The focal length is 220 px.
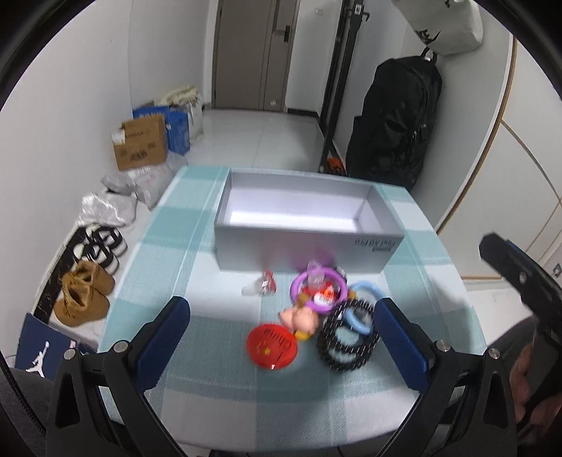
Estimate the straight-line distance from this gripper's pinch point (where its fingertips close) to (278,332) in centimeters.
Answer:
5.4

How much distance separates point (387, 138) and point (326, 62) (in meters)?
2.03

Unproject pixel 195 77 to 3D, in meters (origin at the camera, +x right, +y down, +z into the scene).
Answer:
(-0.833, -1.591, 1.560)

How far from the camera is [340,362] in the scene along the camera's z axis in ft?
0.51

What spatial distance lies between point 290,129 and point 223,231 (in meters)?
1.86

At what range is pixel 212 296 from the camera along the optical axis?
0.19 metres

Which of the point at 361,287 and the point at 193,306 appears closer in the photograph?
the point at 193,306

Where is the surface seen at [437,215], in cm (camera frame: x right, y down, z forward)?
(39.3, -6.1, 43.4)

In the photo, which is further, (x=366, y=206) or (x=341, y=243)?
(x=366, y=206)

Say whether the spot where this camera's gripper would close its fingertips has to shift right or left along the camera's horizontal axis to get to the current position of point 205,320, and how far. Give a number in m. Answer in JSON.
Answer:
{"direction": "left", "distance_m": 0.065}

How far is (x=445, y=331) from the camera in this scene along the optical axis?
17.9cm

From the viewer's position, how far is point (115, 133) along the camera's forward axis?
688 mm

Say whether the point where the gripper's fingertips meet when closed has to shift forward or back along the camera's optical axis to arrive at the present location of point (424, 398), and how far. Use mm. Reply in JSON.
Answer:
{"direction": "back", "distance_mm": 91}

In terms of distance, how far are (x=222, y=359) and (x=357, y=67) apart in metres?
1.43

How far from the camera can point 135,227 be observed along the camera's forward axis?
0.77m

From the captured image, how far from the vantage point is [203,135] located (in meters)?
1.47

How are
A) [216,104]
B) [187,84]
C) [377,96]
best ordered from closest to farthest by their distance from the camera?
[377,96] → [187,84] → [216,104]

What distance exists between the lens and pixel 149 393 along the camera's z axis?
0.380 ft

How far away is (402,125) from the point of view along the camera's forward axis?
15.76 inches

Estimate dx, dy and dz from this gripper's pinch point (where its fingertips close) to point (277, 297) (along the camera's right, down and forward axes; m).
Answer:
(-0.002, 0.020, 0.069)

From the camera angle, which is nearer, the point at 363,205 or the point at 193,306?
the point at 193,306

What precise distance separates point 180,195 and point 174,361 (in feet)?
0.75

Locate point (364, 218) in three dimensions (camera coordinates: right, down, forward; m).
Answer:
(0.112, -0.029, 0.274)

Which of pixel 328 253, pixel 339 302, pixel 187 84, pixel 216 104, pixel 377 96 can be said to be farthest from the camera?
pixel 216 104

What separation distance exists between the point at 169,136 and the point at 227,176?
1063mm

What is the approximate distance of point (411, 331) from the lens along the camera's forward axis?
7.1 cm

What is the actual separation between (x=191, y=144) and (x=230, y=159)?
0.38m
